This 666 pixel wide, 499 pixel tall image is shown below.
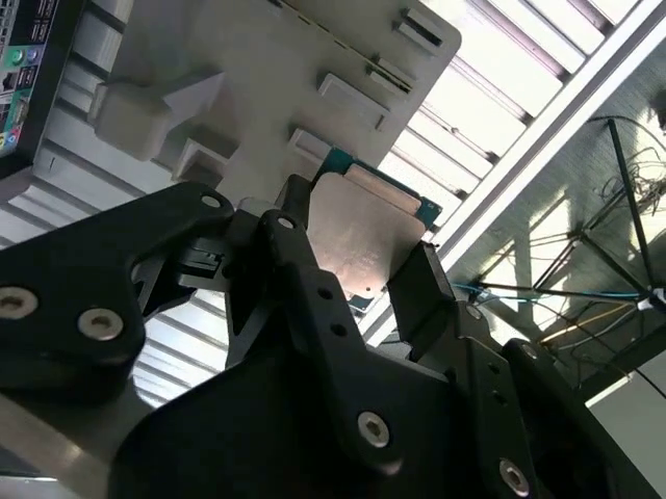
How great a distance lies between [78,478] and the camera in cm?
5.4

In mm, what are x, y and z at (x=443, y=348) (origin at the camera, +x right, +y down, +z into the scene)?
(29, 26, 107)

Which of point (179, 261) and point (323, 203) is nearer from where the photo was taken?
point (179, 261)

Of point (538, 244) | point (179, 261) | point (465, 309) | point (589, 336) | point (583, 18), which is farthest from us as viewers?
point (589, 336)

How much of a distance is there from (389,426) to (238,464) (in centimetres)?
2.3

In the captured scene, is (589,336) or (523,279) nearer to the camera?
(523,279)

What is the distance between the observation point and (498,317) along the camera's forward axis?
4.755ft

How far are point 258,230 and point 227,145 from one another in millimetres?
242

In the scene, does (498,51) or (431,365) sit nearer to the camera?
(431,365)

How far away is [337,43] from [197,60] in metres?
0.107

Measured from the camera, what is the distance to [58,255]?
6.9 cm

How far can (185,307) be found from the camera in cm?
42.9

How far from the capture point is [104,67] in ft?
1.043

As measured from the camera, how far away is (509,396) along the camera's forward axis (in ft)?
0.280

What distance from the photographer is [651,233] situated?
1.302 meters

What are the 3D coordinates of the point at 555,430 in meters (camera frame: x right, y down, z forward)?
(0.051, 0.042, 0.094)

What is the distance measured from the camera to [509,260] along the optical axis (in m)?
1.345

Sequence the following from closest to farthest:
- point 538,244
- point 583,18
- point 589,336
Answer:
point 583,18, point 538,244, point 589,336

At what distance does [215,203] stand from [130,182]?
0.982 ft

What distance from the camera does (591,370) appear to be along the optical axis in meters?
1.582

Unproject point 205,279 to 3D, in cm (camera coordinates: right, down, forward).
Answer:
(-3.2, 0.8, 10.4)

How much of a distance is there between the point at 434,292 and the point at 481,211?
0.270 m

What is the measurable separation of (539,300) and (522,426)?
59.69 inches
